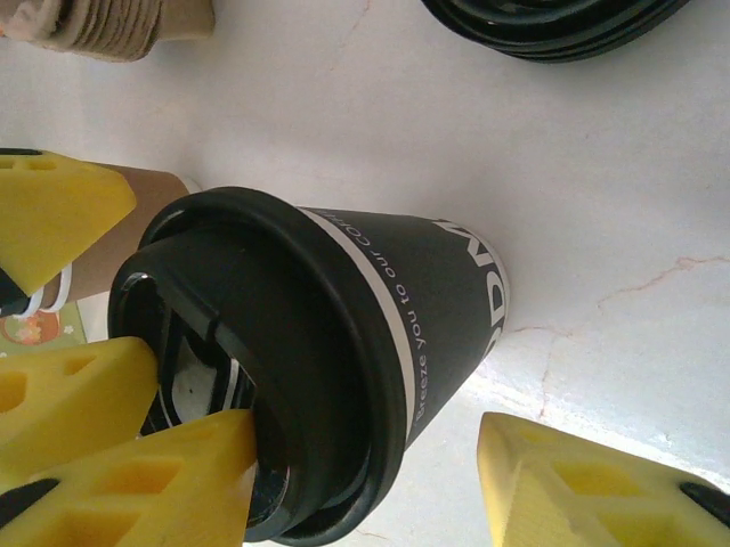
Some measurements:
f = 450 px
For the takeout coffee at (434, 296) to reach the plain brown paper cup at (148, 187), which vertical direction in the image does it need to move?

up

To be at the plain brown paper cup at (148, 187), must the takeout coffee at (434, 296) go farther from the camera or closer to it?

farther

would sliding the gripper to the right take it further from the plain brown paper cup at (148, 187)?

yes

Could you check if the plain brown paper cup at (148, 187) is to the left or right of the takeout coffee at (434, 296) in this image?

left

